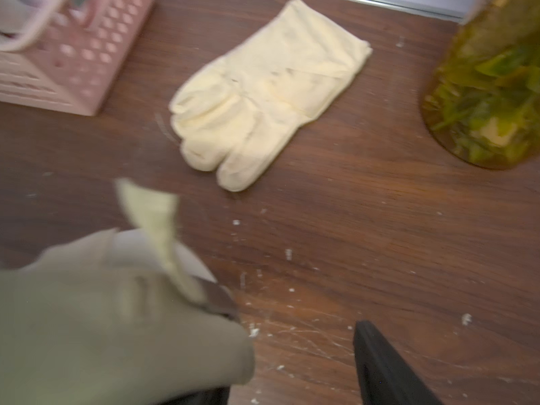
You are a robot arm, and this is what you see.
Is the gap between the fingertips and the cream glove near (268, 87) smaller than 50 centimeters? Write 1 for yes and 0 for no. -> 1
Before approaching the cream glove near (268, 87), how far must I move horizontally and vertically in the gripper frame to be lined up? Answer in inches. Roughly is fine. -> 1 inch left / 3 inches up
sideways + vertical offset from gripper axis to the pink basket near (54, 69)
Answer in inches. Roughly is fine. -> 8 inches left / 4 inches up
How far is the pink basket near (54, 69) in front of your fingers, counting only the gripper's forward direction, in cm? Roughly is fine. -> 17 centimeters
